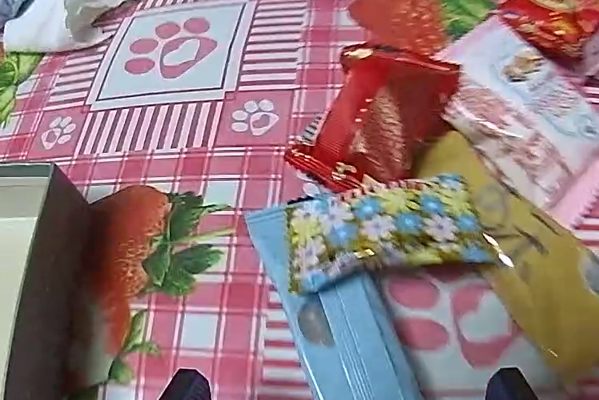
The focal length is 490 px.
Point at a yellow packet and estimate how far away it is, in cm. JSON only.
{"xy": [565, 299], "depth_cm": 14.1}
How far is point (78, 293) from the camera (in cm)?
16.3
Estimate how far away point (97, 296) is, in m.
0.162
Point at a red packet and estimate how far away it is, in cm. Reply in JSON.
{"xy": [387, 107], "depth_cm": 15.6}
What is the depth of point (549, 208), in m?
0.159
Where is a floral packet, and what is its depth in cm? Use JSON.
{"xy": [419, 220], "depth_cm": 14.3}
